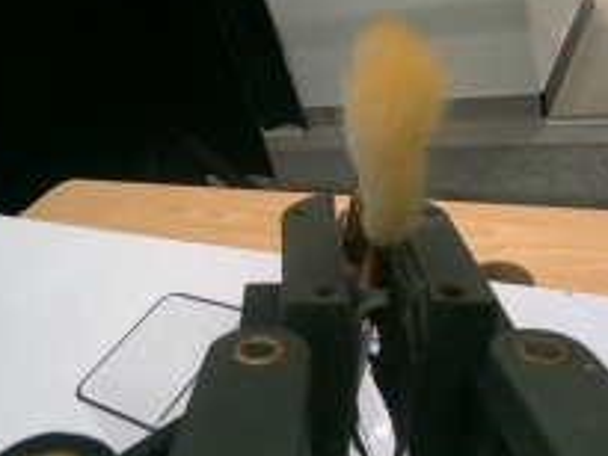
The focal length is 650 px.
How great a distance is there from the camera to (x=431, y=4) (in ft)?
5.618

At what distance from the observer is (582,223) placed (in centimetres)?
42.0

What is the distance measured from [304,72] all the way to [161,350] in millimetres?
1820

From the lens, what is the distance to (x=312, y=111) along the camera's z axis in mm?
2073

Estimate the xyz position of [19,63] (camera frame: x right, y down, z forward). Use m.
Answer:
(-0.547, -0.317, 1.226)

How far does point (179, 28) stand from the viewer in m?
1.453

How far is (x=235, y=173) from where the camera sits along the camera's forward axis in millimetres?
1645

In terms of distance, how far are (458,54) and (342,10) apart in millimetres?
350

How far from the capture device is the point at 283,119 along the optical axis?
83.47 inches

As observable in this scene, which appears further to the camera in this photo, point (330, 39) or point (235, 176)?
point (330, 39)

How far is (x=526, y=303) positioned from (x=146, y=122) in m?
1.292

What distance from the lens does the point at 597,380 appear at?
0.065 meters

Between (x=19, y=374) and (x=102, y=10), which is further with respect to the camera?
(x=102, y=10)

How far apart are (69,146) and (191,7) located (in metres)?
0.407

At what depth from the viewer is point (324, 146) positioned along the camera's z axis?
6.539 ft

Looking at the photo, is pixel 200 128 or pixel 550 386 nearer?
pixel 550 386

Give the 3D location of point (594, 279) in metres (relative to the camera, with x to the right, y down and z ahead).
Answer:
(0.170, 0.030, 0.379)
